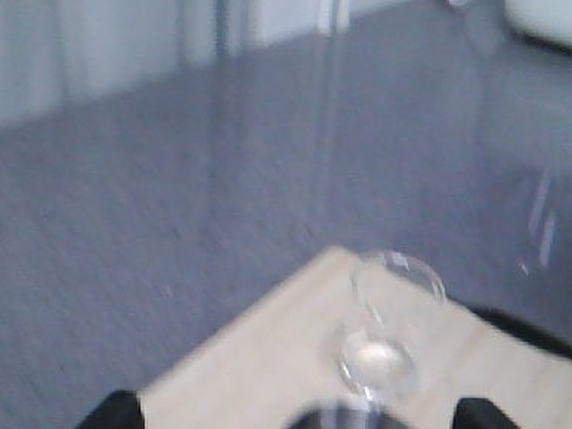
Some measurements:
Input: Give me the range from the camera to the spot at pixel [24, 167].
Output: 59.8 centimetres
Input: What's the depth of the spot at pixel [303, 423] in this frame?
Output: 22.1 centimetres
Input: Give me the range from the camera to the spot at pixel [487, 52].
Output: 102.7 centimetres
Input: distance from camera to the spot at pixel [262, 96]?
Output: 78.9 centimetres
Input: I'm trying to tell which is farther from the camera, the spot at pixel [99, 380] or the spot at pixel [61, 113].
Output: The spot at pixel [61, 113]
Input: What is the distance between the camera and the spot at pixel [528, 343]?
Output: 44.9 centimetres
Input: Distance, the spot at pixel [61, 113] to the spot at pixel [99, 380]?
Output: 36.2 centimetres
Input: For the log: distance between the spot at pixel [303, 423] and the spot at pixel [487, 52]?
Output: 90.1 centimetres
